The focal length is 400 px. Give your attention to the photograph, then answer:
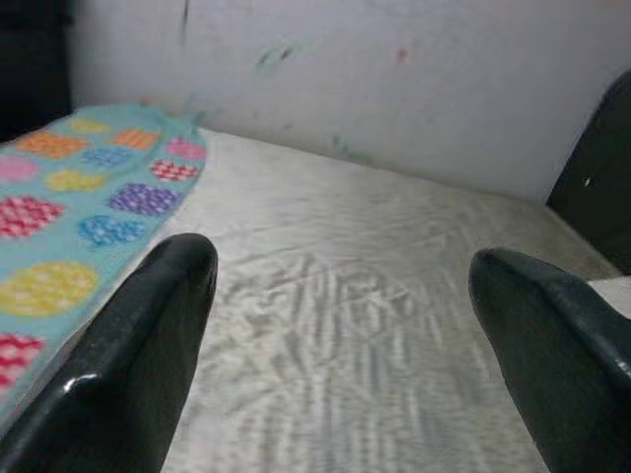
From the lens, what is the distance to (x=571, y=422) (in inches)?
2.58

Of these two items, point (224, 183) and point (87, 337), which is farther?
point (224, 183)

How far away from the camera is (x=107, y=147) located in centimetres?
107.3

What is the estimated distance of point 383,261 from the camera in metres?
0.889

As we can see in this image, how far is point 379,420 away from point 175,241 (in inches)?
20.50

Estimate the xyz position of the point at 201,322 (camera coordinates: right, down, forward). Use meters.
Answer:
(-0.027, 0.020, 0.090)

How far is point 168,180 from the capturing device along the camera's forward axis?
0.997 metres

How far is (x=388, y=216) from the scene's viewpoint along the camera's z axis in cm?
110.3

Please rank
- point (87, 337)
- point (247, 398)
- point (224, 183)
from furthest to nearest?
point (224, 183) → point (247, 398) → point (87, 337)

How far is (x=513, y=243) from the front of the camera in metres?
1.126

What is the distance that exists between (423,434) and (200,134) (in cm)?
112.0

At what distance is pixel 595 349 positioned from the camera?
2.40 inches

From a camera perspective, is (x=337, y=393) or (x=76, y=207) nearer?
(x=337, y=393)

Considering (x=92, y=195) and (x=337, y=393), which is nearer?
(x=337, y=393)

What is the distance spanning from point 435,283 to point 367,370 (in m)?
0.324

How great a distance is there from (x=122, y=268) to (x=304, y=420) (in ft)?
1.333

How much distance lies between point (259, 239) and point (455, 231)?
22.21 inches

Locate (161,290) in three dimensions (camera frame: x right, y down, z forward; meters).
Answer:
(-0.028, 0.010, 0.071)

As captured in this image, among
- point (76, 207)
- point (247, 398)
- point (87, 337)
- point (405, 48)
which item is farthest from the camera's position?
point (405, 48)

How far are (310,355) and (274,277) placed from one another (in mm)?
192

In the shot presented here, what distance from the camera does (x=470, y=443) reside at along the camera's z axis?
533 millimetres

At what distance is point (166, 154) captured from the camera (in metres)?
1.117

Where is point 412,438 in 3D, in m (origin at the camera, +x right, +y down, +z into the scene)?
(0.120, 0.267, 0.522)
